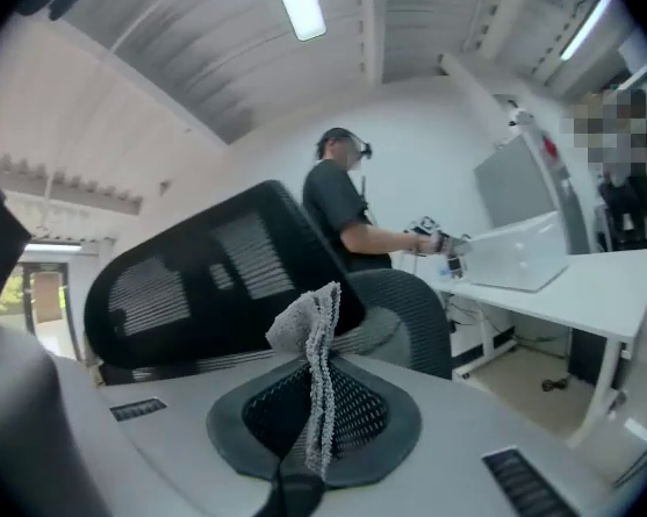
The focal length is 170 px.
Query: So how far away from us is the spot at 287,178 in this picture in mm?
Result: Roughly 2118 millimetres.
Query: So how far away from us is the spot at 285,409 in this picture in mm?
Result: Roughly 71 millimetres.
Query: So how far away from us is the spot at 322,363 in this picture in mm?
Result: Roughly 90 millimetres.
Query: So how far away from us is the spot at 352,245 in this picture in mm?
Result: Roughly 712 millimetres.
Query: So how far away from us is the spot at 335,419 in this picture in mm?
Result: Roughly 79 millimetres.
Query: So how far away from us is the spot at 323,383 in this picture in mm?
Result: Roughly 85 millimetres.
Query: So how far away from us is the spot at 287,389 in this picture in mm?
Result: Roughly 74 millimetres.
